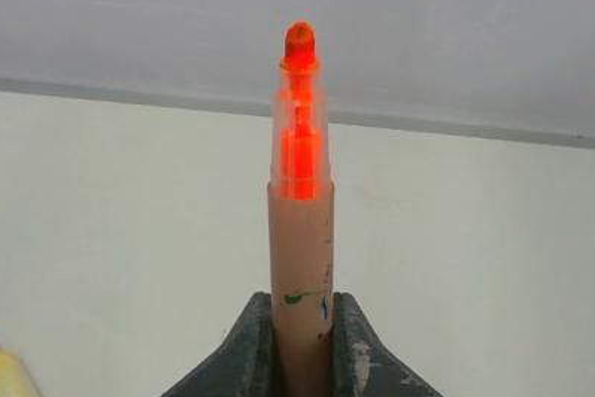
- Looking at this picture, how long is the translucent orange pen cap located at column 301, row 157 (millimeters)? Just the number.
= 26
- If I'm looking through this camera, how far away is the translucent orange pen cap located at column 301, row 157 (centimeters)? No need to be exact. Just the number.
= 10
